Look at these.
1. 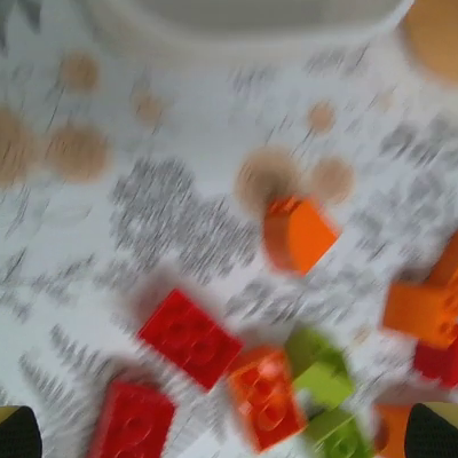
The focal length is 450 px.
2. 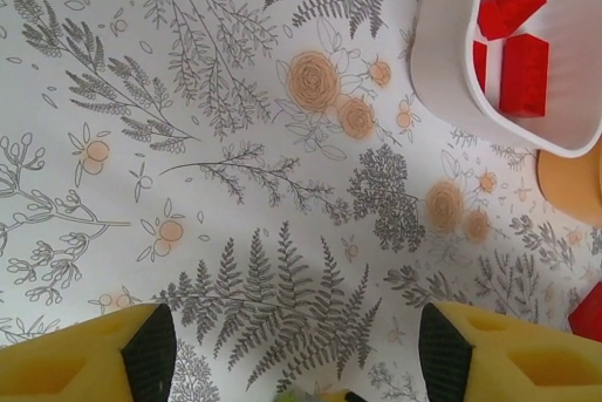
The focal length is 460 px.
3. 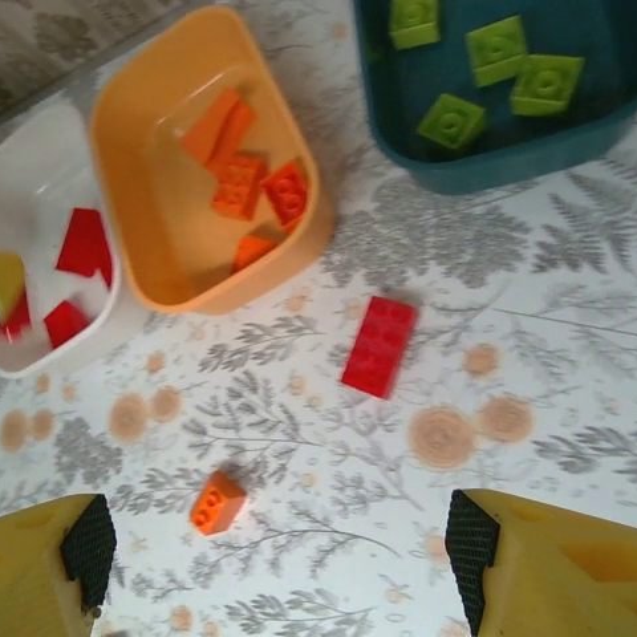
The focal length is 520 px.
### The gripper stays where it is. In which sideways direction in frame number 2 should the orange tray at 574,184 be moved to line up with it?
left

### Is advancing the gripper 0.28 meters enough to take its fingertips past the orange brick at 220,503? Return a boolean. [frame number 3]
true

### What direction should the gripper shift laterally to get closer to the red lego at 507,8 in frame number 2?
right

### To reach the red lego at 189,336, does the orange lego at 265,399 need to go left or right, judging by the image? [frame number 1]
left

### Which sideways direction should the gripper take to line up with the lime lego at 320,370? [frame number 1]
right

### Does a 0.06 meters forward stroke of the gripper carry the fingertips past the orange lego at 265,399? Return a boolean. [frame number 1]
false

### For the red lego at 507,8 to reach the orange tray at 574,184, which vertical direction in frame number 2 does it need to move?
down

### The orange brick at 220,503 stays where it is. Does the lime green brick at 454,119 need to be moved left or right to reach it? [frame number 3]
left

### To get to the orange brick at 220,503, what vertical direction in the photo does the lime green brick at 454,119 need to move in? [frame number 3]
down

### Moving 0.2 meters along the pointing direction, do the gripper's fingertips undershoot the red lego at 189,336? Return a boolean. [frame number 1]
false

